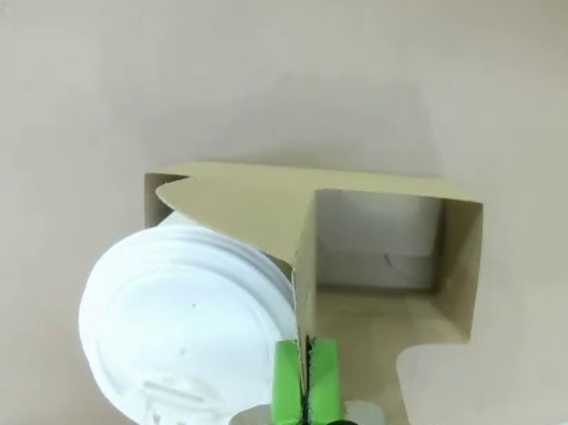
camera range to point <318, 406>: 12.3 centimeters.
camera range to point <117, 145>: 34.3 centimeters.
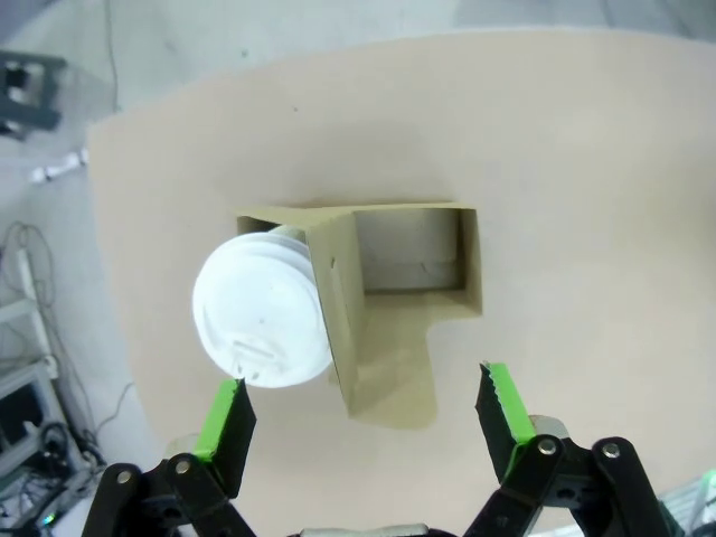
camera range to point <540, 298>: 37.4 centimeters.
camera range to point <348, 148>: 36.9 centimeters.
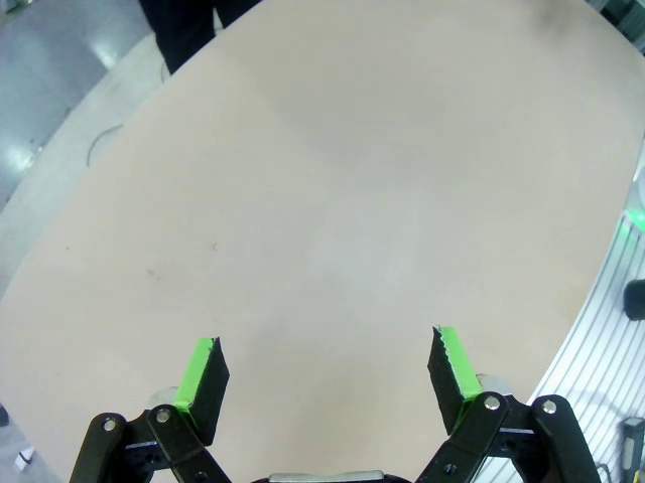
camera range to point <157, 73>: 144.9 centimeters.
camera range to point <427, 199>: 39.8 centimeters.
